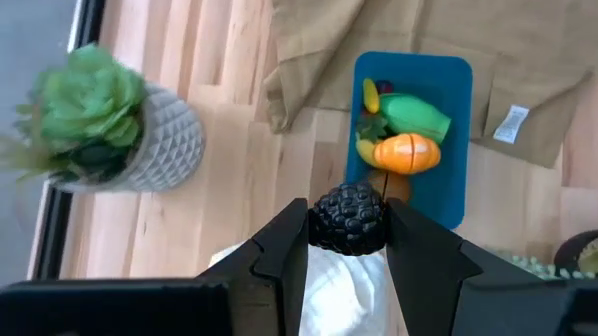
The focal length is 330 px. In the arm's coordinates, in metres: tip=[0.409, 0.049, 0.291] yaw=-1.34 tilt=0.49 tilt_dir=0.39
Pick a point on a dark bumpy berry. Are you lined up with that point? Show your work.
Dark bumpy berry: pixel (347, 227)
Going straight down, the gripper lands at: (352, 215)
Error right in the image ≈ -0.002 m
Error up in the image ≈ -0.003 m
Image right, in the arm's axes = (cos(yaw), sin(yaw)) = (cos(-1.34), sin(-1.34)) = (0.229, -0.973)
Image up, in the arm's axes = (-sin(yaw), cos(yaw)) = (0.973, 0.229)
Move = error right × image right + error up × image up = -0.002 × (0.229, -0.973) + (-0.003) × (0.973, 0.229) = (-0.003, 0.001) m
New position = tip + move = (0.409, 0.049) + (-0.003, 0.001) = (0.406, 0.050) m
Distance to move = √((-0.003)² + 0.001²) = 0.003 m
Lined up (within 0.02 m)? 0.003 < 0.02, so yes
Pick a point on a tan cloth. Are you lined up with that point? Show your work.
Tan cloth: pixel (525, 25)
Going straight down, the gripper lands at: (352, 215)
Error right in the image ≈ 0.225 m
Error up in the image ≈ 0.230 m
Image right, in the arm's axes = (cos(yaw), sin(yaw)) = (cos(-1.34), sin(-1.34)) = (0.229, -0.973)
Image up, in the arm's axes = (-sin(yaw), cos(yaw)) = (0.973, 0.229)
Move = error right × image right + error up × image up = 0.225 × (0.229, -0.973) + 0.230 × (0.973, 0.229) = (0.275, -0.166) m
New position = tip + move = (0.409, 0.049) + (0.275, -0.166) = (0.684, -0.117) m
Distance to move = √(0.275² + (-0.166)²) = 0.321 m
Lined up (within 0.02 m)? 0.321 ≥ 0.02, so no
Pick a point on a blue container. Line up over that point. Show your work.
Blue container: pixel (434, 77)
Going straight down, the gripper lands at: (352, 215)
Error right in the image ≈ 0.099 m
Error up in the image ≈ 0.150 m
Image right, in the arm's axes = (cos(yaw), sin(yaw)) = (cos(-1.34), sin(-1.34)) = (0.229, -0.973)
Image up, in the arm's axes = (-sin(yaw), cos(yaw)) = (0.973, 0.229)
Move = error right × image right + error up × image up = 0.099 × (0.229, -0.973) + 0.150 × (0.973, 0.229) = (0.169, -0.062) m
New position = tip + move = (0.409, 0.049) + (0.169, -0.062) = (0.578, -0.013) m
Distance to move = √(0.169² + (-0.062)²) = 0.180 m
Already lined up (within 0.02 m)? 0.180 ≥ 0.02, so no
